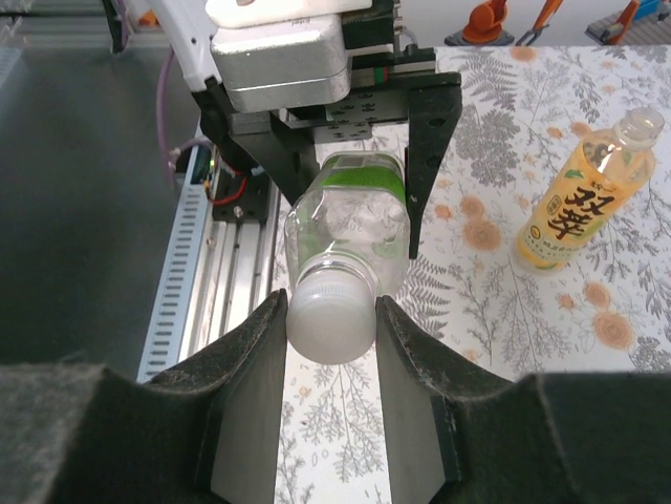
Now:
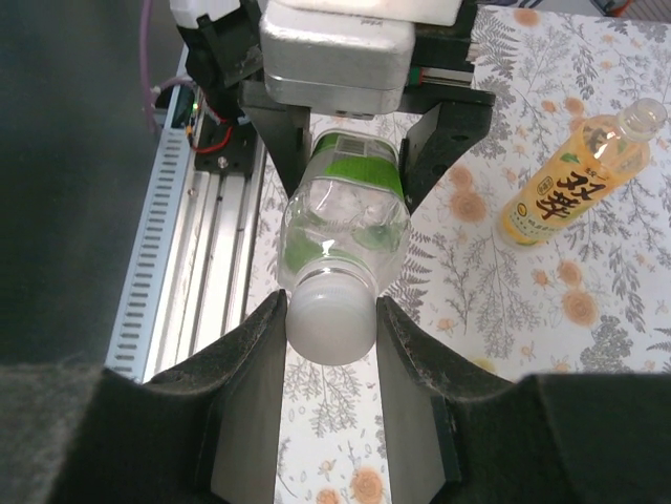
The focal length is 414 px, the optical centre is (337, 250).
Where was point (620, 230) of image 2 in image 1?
[646, 247]
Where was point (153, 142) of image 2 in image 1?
[174, 198]
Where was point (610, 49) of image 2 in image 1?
[611, 74]
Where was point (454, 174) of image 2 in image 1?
[465, 205]
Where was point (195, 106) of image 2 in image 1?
[212, 163]
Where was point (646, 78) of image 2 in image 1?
[652, 96]
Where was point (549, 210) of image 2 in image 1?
[562, 229]
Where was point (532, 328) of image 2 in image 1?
[562, 354]
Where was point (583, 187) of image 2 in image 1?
[592, 201]
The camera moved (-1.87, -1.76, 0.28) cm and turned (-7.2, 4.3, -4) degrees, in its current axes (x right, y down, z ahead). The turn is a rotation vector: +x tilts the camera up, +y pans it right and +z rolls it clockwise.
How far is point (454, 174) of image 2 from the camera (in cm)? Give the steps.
Same point in image 1: (465, 205)
Lens distortion: small
Without the rotation = (465, 205) rotated by (7.2, -4.3, 4) degrees = (439, 161)
Disparity in x = 439 - 454 = -15 px
Pixels from centre = 439 - 337 = 102 px
Depth = (focal length * move right - pixels from centre * move ahead) / disparity = (414 * (-1.87) - 102 * 0.28) / (-15) = (-774.18 - 28.56) / (-15) = -802.74 / (-15) = 53.5 cm
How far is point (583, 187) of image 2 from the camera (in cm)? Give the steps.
Same point in image 1: (592, 201)
Lens distortion: small
Without the rotation = (592, 201) rotated by (7.2, -4.3, 4) degrees = (560, 167)
Disparity in x = 560 - 583 = -23 px
Pixels from centre = 560 - 337 = 223 px
Depth = (focal length * move right - pixels from centre * move ahead) / disparity = (414 * (-1.87) - 223 * 0.28) / (-23) = (-774.18 - 62.44) / (-23) = -836.62 / (-23) = 36.4 cm
